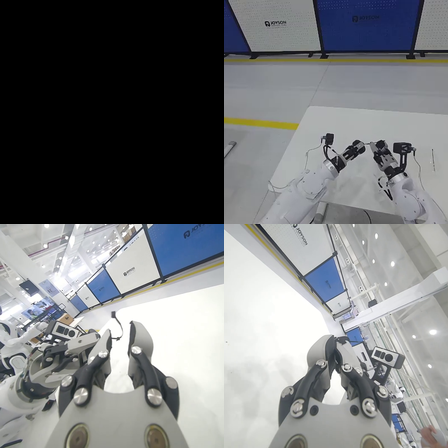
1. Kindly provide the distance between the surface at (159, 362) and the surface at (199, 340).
0.11 metres
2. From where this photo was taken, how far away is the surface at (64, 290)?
5.24 metres
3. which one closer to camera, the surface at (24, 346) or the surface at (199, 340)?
the surface at (199, 340)
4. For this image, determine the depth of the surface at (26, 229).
4.24 metres
